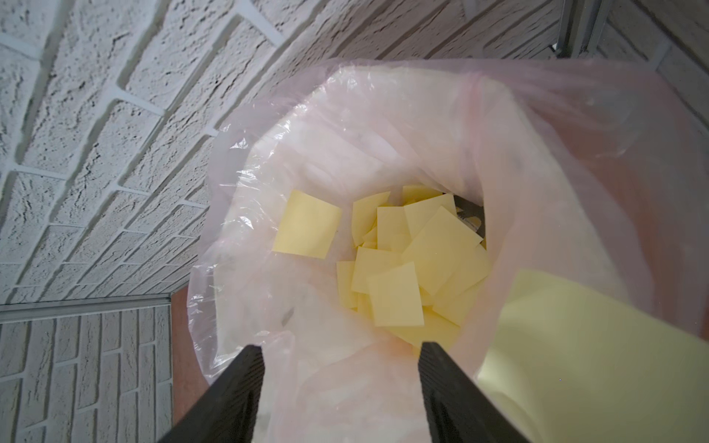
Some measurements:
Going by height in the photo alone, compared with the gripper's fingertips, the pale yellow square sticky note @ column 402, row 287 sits higher.
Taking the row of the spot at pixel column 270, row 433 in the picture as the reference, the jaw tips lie above it.
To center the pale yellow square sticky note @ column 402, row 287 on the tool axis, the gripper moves 6.0 centimeters right and 9.0 centimeters down.
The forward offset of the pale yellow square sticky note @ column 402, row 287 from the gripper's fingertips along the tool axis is 14.3 centimeters.
